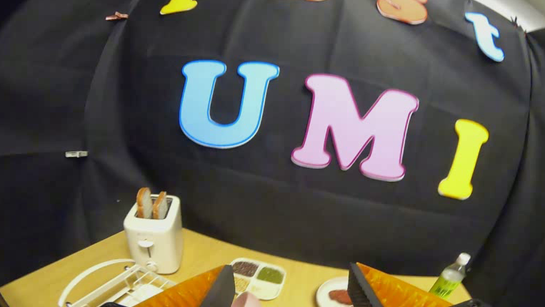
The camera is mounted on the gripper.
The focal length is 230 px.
Q: Could you tell me how far apart the point at (203, 235) and the point at (361, 134) really are? Answer in a sentence.
A: The segment joining the point at (203, 235) and the point at (361, 134) has a length of 0.619 m.
Q: Could you tell me how far apart the point at (344, 270) and the point at (428, 159) really are? Answer in a sentence.
A: The segment joining the point at (344, 270) and the point at (428, 159) has a length of 0.477 m.
Q: Could you tell me how far apart the point at (371, 91) and the point at (463, 231) really are? Answer in a sentence.
A: The segment joining the point at (371, 91) and the point at (463, 231) has a length of 0.678 m.
Q: The point at (344, 270) — depth? Answer in a sentence.
A: The point at (344, 270) lies at roughly 0.581 m from the camera.
Q: What is the distance between the camera and the point at (371, 91)? Answer in a sentence.
A: The camera is separated from the point at (371, 91) by 0.648 m.
Q: More than 1 m between the camera and the point at (361, 134)?
A: Nope.
Q: distance from camera to the point at (428, 159)? Answer in a sentence.
A: Seen from the camera, the point at (428, 159) lies at a depth of 0.626 m.
